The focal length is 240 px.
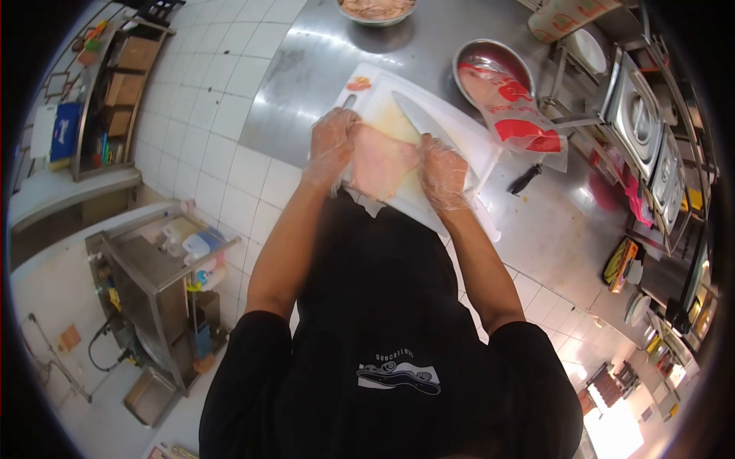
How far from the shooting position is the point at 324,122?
1.205 ft

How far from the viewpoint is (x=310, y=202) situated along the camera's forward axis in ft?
1.223

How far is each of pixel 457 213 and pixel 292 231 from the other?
27.2 cm

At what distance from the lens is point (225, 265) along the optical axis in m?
1.561

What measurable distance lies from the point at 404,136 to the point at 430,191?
0.438ft

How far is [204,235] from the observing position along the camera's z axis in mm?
1431

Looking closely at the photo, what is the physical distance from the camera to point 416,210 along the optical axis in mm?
472

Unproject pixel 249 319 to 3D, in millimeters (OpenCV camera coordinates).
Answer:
(-1140, 818, 1954)

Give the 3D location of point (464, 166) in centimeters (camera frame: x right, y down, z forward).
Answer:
(16.9, -11.9, 37.4)

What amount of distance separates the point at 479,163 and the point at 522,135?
0.569 ft

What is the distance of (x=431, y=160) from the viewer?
0.363m

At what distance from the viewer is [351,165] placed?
1.507ft

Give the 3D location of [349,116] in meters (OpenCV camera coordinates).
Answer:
(-0.031, -0.208, 0.377)

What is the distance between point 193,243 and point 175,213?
1.092 ft

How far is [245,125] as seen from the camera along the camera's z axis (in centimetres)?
47.2

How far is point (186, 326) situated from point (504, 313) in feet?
5.858

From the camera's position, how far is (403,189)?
1.530 ft

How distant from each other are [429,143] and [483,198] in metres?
0.181
